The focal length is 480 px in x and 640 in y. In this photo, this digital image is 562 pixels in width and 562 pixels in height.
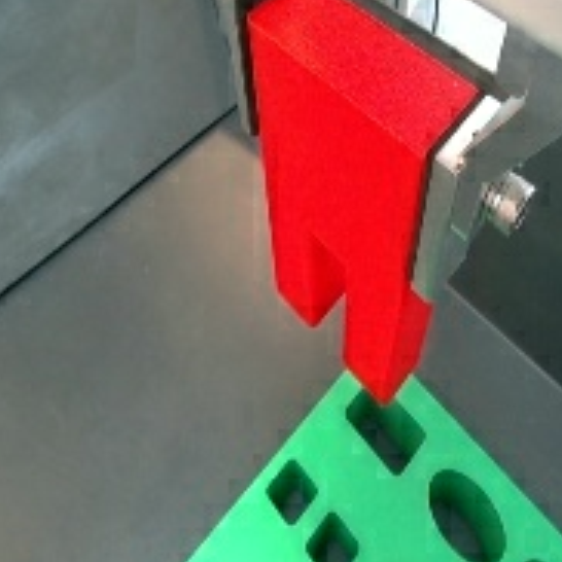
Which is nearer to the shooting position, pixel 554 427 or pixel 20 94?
pixel 554 427

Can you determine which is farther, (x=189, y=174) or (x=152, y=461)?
(x=189, y=174)

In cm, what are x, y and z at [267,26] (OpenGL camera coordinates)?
(-0.4, 5.3, -13.3)

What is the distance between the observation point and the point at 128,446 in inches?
15.91

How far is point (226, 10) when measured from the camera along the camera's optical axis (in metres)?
0.14

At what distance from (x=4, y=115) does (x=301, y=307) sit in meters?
0.39

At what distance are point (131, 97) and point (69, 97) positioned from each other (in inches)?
2.38

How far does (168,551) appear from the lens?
0.36 meters

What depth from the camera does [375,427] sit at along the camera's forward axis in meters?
0.40

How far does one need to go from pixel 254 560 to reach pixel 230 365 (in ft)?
0.48

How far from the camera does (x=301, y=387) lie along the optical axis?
0.42 metres

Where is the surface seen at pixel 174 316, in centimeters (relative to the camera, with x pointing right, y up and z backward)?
(-9.8, -2.5, -45.8)

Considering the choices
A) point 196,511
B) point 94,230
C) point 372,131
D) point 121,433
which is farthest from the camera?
point 94,230

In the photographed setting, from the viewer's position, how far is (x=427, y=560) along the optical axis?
0.990 ft

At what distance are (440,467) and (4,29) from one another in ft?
1.52

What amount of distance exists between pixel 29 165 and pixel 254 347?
0.26m

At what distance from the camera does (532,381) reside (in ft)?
1.32

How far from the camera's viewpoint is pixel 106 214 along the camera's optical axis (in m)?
0.52

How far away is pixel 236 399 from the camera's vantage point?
416 mm

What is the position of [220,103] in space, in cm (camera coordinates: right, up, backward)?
(-7.0, 15.8, -57.8)

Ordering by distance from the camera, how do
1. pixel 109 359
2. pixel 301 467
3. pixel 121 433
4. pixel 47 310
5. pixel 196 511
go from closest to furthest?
1. pixel 301 467
2. pixel 196 511
3. pixel 121 433
4. pixel 109 359
5. pixel 47 310

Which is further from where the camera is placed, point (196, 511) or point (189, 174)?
point (189, 174)

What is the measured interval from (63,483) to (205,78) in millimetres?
352
